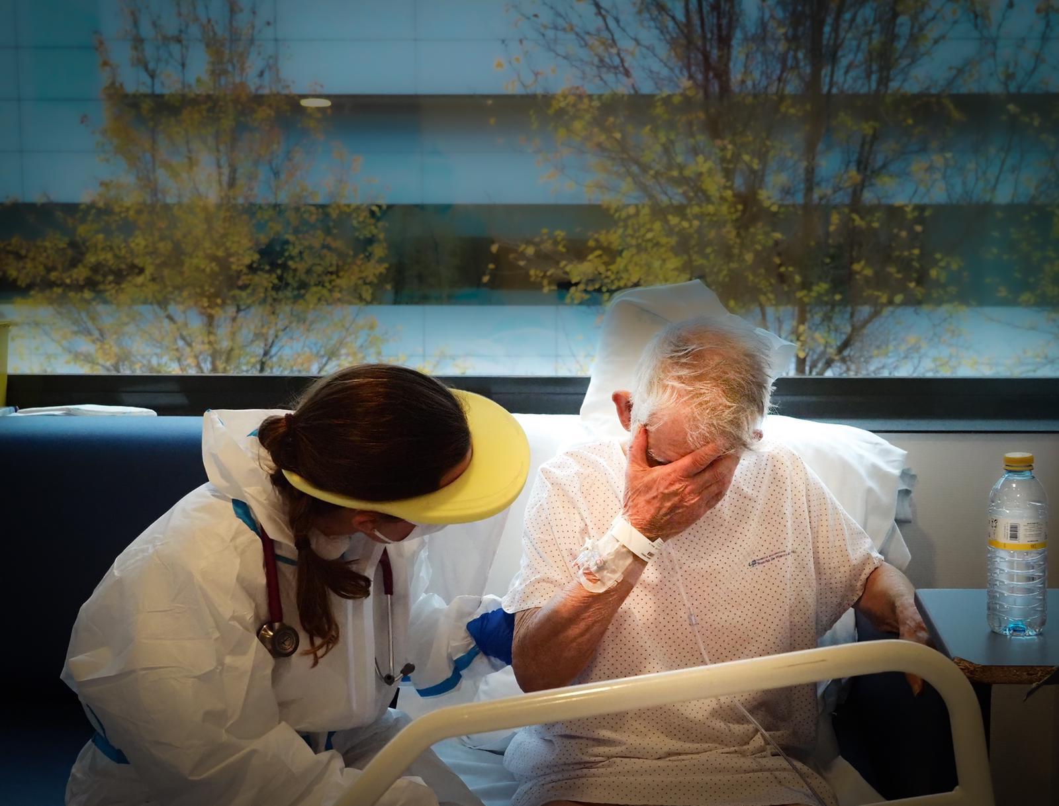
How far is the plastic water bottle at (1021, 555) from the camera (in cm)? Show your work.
Edge pixels: (1016, 453), (1016, 637)
True span ~ 30.5 cm
Apparent span = 637 - 453 = 184 px
Focal length ~ 930 px
Distance from the camera = focal length * true span / apparent span = 930 * 30.5 / 184 = 154.2 cm
